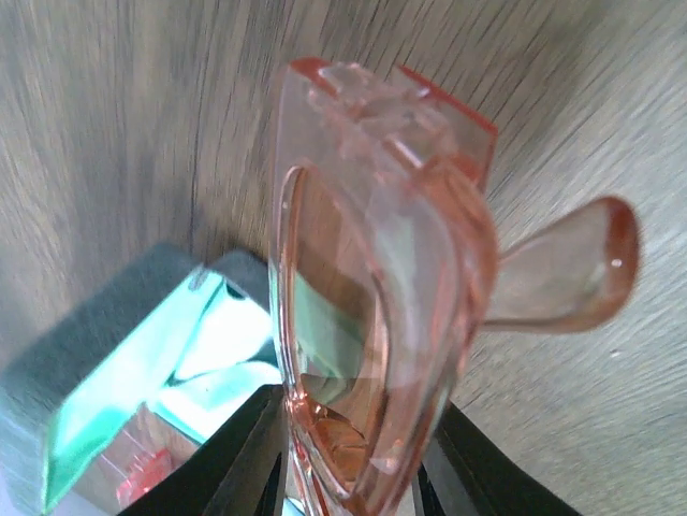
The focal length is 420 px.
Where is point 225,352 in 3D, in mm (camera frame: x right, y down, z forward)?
(-51, 42, 186)

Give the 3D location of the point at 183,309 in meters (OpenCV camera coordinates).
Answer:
(-0.058, 0.019, 0.152)

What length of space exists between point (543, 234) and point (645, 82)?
38mm

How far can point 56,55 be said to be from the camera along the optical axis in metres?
0.138

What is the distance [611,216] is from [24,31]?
185 mm

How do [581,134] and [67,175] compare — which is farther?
[67,175]

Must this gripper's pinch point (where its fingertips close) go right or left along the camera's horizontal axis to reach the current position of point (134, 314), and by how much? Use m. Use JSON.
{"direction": "left", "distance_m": 0.061}

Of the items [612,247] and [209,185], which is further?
[209,185]

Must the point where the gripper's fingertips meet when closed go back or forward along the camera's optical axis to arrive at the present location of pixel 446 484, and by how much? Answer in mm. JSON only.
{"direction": "back", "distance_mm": 24}

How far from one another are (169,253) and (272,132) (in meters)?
0.053

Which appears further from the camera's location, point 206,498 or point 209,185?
point 209,185

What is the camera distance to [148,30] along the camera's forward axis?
0.386 feet

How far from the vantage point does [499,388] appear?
0.143 m

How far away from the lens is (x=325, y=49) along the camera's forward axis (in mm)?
101

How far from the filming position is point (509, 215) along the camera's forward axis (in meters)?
0.106

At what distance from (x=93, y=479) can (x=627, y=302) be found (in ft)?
2.180

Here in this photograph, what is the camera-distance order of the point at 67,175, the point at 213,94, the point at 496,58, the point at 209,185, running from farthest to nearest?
the point at 67,175 > the point at 209,185 > the point at 213,94 > the point at 496,58

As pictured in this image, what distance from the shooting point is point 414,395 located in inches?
3.46

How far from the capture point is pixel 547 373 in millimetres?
131

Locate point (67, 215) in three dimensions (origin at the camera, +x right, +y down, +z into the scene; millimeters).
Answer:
(-128, -20, 194)

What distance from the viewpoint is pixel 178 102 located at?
128 millimetres

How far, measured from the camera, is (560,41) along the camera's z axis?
8.1 centimetres

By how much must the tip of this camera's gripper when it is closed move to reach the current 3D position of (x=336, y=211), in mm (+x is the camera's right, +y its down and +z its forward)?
(-3, -46, 7)

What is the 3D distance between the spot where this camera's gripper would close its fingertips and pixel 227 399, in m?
0.126

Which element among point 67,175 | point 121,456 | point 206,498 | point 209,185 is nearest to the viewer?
point 206,498
